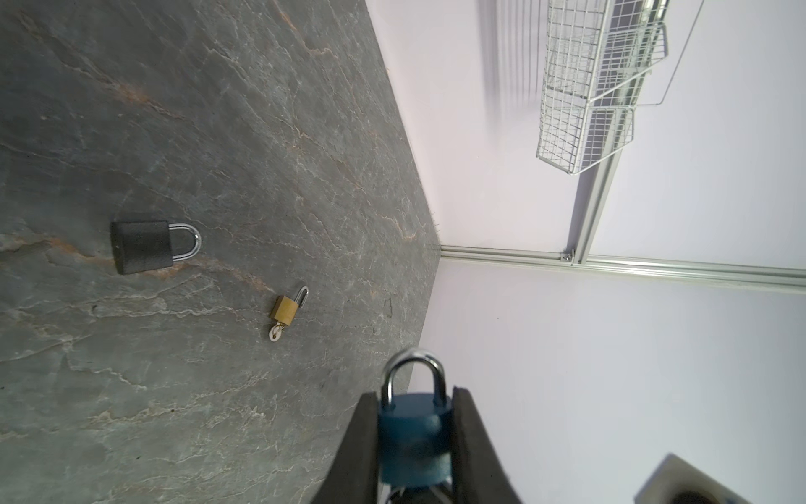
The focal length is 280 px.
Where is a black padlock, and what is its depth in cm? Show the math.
Position in the image: (141, 240)
Endpoints: (155, 221), (156, 268)
Span in pixels = √((156 − 155)² + (268 − 221)²) = 47 px
Actual span ≈ 3.1 cm
Depth = focal length × actual span ÷ span in pixels = 280 × 3.1 ÷ 47 = 18.5 cm
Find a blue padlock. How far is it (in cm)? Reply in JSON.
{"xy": [415, 417], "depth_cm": 7.8}
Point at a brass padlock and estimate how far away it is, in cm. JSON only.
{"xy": [286, 305], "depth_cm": 31.2}
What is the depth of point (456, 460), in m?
0.066
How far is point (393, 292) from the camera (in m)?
0.584
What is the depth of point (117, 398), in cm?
19.1
